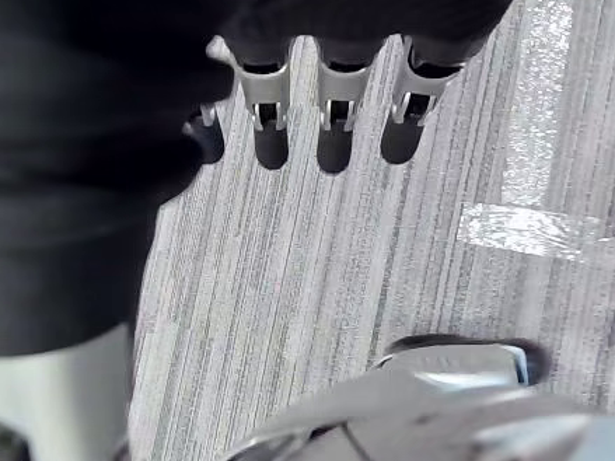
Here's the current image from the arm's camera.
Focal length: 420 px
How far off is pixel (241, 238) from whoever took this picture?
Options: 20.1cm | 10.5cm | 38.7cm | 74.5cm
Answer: 74.5cm
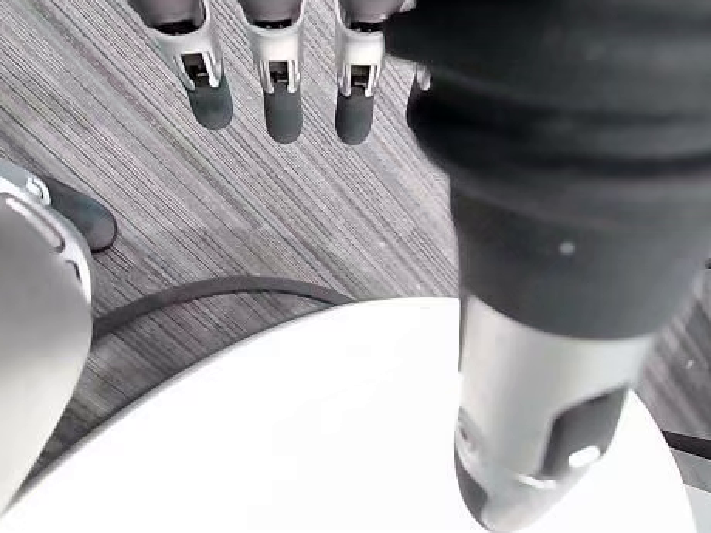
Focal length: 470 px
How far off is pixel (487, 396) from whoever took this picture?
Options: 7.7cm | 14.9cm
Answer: 7.7cm
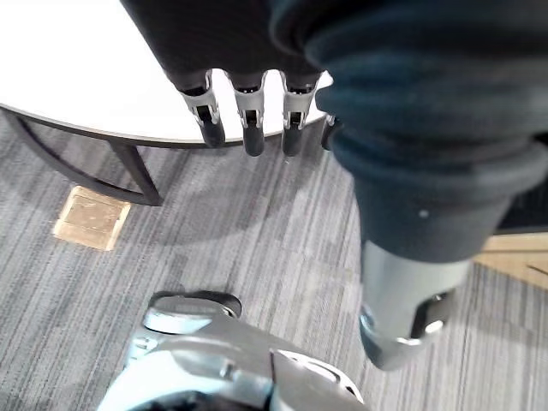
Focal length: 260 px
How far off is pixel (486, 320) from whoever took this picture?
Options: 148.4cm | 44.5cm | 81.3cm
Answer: 81.3cm
